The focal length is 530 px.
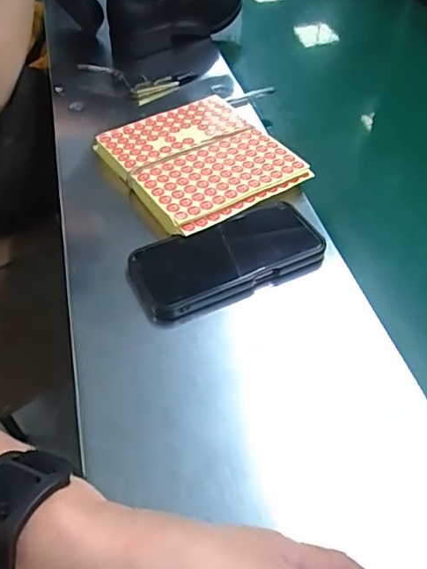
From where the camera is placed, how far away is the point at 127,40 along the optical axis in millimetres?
777

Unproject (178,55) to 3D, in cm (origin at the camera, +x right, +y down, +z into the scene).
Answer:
(-5.6, -36.3, 83.0)

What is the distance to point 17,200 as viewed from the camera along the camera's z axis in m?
0.823

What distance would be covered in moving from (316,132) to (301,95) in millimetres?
53

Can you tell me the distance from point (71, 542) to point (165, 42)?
76.5 centimetres

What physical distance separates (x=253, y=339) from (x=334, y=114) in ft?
1.372

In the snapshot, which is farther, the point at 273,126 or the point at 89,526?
the point at 273,126

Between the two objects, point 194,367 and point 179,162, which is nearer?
point 194,367

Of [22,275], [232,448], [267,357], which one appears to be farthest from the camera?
[22,275]

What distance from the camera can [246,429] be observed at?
379mm

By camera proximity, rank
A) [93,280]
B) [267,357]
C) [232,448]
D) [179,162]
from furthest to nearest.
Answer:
[179,162] → [93,280] → [267,357] → [232,448]

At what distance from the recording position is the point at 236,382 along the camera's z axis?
39.9 cm

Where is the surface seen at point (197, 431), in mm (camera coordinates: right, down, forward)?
(-11, 101, 371)

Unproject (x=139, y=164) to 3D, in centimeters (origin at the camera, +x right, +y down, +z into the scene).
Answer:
(-7.6, -12.3, 54.0)

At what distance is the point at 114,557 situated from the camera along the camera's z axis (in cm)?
18.1

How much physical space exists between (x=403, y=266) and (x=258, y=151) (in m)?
0.190

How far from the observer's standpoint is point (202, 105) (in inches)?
24.35

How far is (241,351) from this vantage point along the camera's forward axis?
418 millimetres

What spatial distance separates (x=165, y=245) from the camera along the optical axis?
485 mm

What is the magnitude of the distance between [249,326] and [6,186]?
54.1 cm

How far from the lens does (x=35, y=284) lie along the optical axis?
2.861ft

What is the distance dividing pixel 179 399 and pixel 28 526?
19.7 cm

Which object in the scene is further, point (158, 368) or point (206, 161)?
point (206, 161)
